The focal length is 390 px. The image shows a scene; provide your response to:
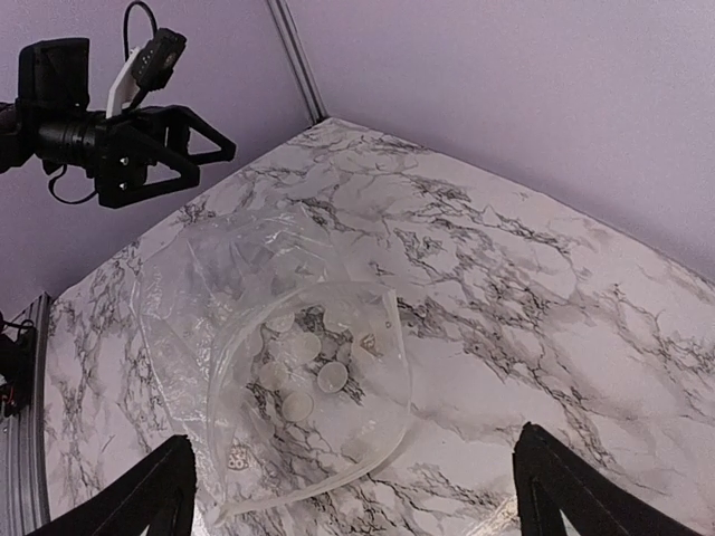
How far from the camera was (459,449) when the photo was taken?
258 mm

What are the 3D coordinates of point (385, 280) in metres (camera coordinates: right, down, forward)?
(0.039, 0.016, 0.402)

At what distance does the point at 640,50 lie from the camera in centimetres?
23.3

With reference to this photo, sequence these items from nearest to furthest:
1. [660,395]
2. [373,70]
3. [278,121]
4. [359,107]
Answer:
1. [660,395]
2. [373,70]
3. [359,107]
4. [278,121]

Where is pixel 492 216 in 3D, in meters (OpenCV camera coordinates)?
(0.166, -0.057, 0.423)

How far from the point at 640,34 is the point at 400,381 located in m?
0.375

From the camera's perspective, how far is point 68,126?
278 millimetres

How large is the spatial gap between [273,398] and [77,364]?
1.127ft

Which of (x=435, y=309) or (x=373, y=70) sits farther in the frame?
(x=373, y=70)

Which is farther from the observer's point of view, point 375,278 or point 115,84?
point 375,278

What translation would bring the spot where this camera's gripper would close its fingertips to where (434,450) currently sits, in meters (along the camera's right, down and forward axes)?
(0.063, 0.088, 0.170)

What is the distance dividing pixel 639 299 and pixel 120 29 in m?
0.863

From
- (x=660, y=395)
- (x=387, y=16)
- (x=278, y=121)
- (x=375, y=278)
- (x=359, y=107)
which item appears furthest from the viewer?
(x=278, y=121)

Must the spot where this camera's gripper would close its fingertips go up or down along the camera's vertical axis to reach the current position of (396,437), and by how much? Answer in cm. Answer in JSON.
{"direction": "down", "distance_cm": 8.3}

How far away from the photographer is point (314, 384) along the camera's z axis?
336mm

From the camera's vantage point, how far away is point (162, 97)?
0.639 metres

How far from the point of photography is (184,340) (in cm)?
42.7

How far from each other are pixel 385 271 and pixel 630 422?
11.05 inches

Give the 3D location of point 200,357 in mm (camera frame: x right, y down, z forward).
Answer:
(-166, 104, 403)

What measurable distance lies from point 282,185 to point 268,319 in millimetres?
283

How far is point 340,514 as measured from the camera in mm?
246

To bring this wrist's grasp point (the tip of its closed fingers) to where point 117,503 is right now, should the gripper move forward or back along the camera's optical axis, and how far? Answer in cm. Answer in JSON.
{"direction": "back", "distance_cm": 3.6}

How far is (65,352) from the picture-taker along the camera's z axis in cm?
48.2

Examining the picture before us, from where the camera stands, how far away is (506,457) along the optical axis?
241mm

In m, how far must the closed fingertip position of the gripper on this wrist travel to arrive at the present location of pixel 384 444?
0.206

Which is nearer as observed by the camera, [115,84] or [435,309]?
[115,84]

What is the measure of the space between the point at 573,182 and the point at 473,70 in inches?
7.26
